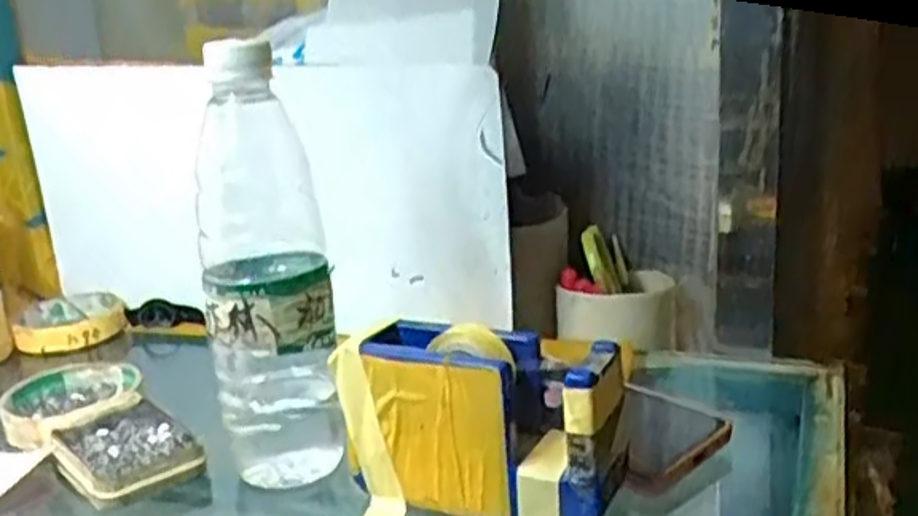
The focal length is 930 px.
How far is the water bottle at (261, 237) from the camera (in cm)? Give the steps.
Opposite edges: (244, 38), (286, 488)
Real span ≈ 23.4 cm
Apparent span = √((286 − 244)² + (488 − 38)²) = 452 px
Distance = focal length × real span / apparent span = 930 × 23.4 / 452 = 48.1 cm
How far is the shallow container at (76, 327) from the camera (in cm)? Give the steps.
Opposite edges: (12, 333), (125, 314)
Real span ≈ 9.4 cm
Apparent span = √((125 − 12)² + (333 − 314)²) = 115 px
Distance = focal length × real span / apparent span = 930 × 9.4 / 115 = 76.0 cm
